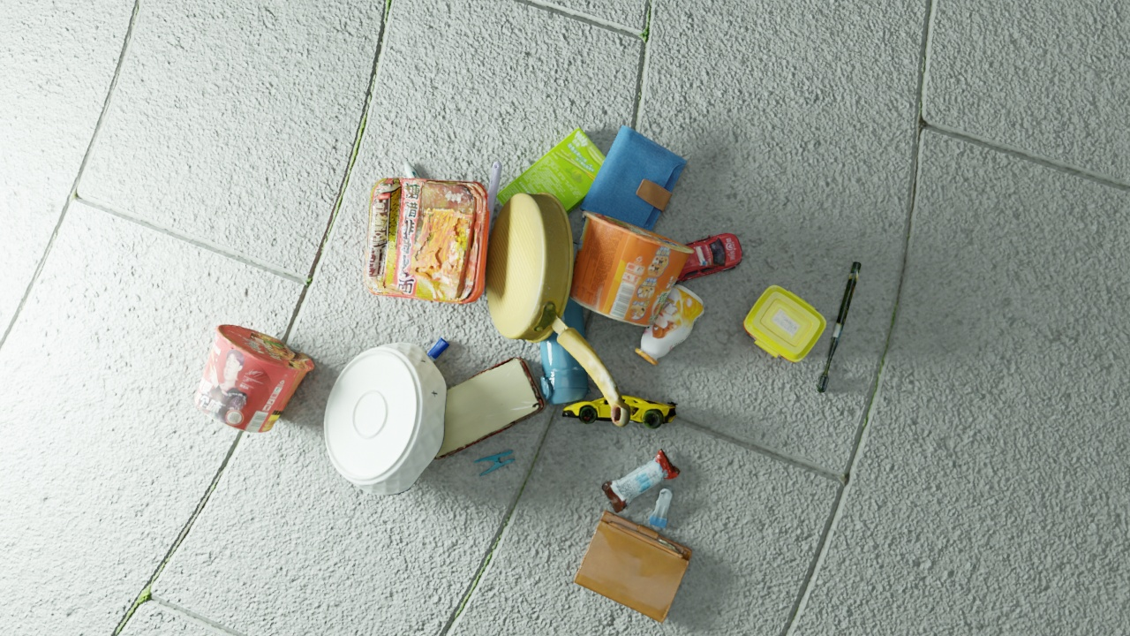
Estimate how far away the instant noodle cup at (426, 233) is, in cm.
110.9
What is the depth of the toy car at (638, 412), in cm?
108.4
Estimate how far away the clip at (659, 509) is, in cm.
109.5
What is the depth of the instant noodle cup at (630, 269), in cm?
104.5
